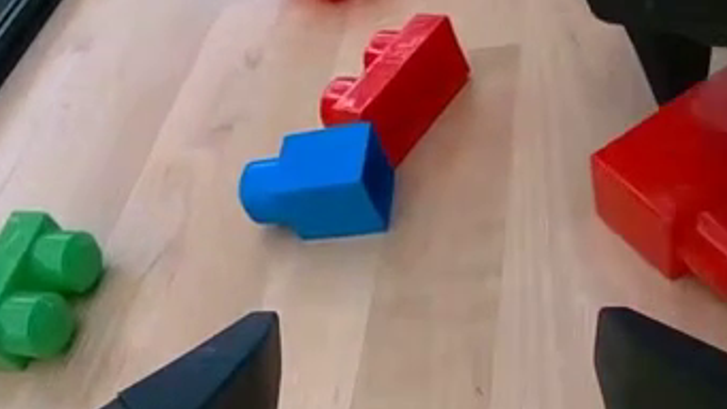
* **the blue block longest visible dimension:** 63 millimetres
* **the blue block_width:** 43 millimetres
